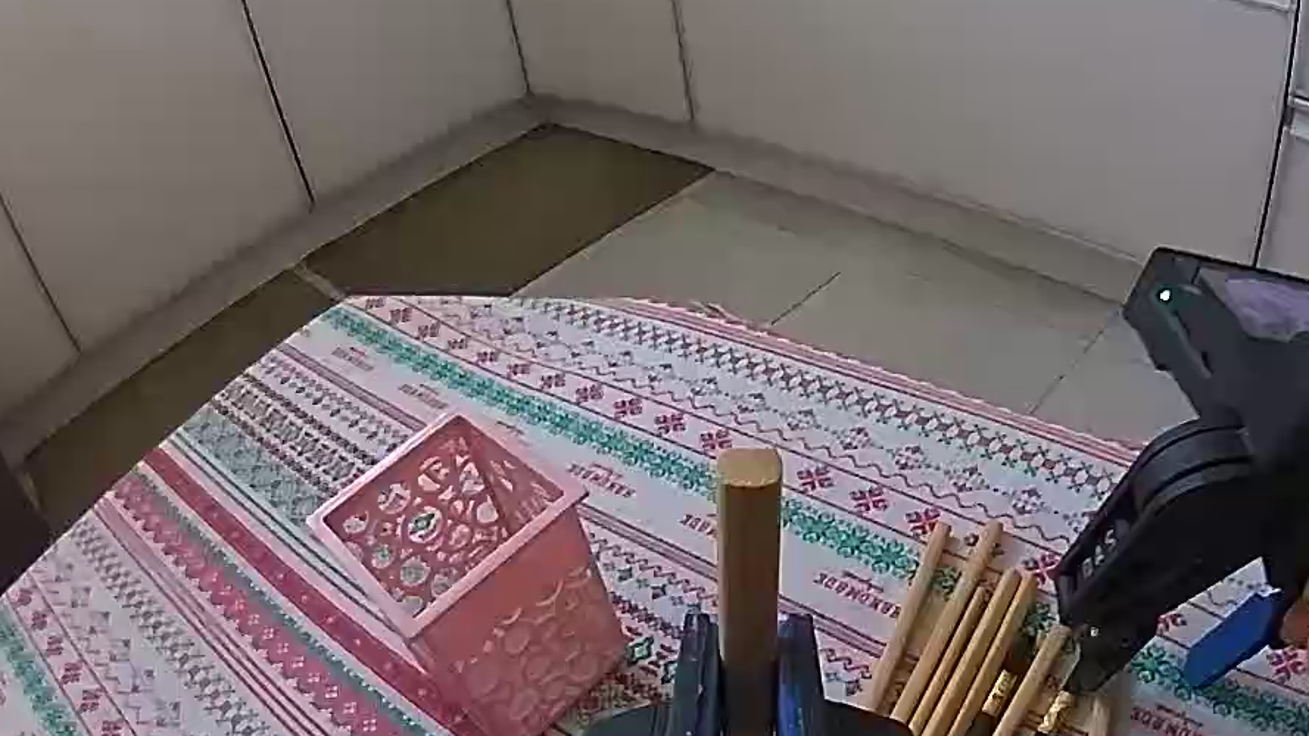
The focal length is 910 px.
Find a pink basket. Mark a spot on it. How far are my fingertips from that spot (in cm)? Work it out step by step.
Where the fingertips would meet: at (752, 658), depth ≈ 13.1 cm
Pink basket: at (488, 573), depth ≈ 27.5 cm
Ahead = object depth - fingertip depth = 27.5 - 13.1 = 14.4 cm
Right of the fingertips ≈ -8.4 cm
Down from the fingertips ≈ 1.3 cm
Straight-line distance = √(ahead² + right² + down²) = √(14.4² + (-8.4)² + 1.3²) = 16.7 cm
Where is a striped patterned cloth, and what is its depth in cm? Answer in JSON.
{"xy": [184, 705], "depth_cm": 35.9}
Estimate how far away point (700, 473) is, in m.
0.441
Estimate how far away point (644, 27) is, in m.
1.124
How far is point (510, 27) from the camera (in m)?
1.307
